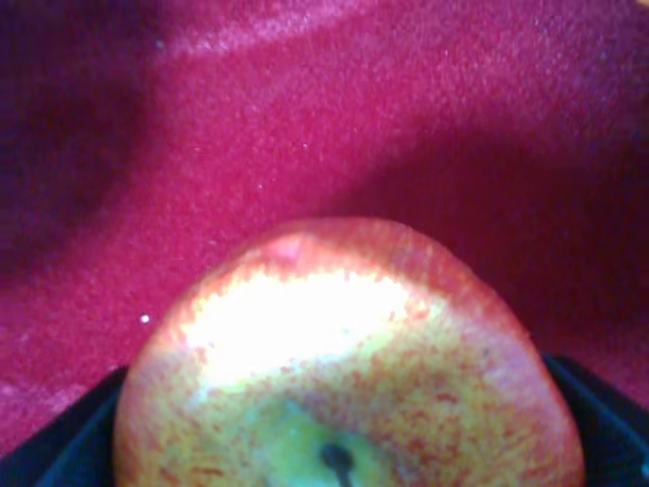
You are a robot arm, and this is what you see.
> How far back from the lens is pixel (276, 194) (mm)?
169
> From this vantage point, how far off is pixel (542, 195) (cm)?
16.6
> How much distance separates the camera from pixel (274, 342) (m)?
0.079
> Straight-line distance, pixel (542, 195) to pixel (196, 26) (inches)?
4.0
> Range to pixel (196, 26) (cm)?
16.3
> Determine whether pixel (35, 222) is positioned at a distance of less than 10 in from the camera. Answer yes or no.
Yes.
